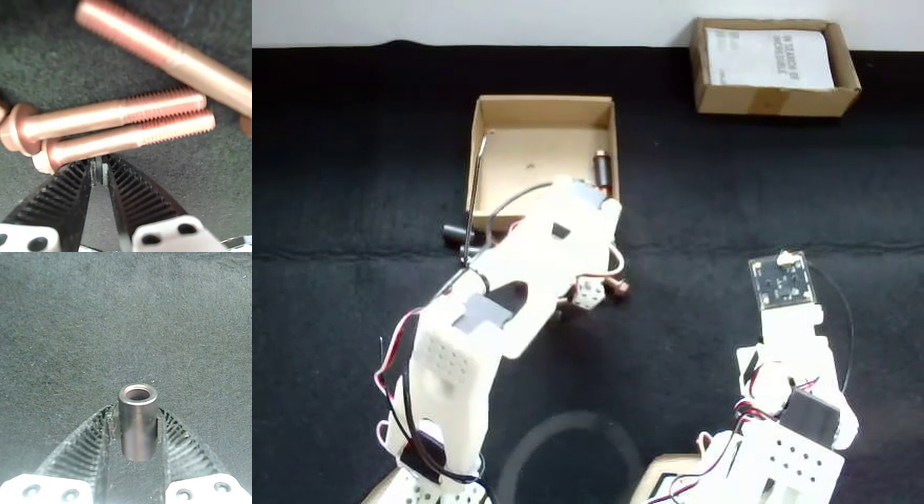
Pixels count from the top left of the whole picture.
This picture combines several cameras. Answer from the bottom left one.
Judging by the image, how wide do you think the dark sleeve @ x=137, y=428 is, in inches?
0.7
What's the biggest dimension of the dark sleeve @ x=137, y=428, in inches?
1.6
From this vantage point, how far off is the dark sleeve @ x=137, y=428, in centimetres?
11.4
